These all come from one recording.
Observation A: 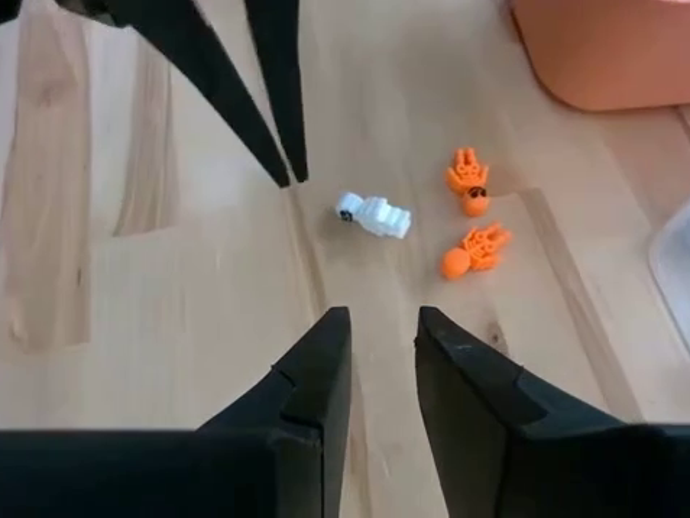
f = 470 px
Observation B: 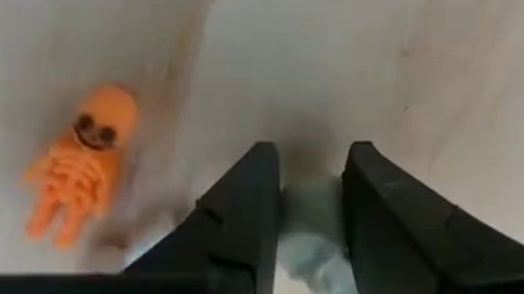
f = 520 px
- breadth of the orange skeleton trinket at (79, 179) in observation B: 0.7 inches.
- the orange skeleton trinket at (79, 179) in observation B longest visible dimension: 1.5 inches.
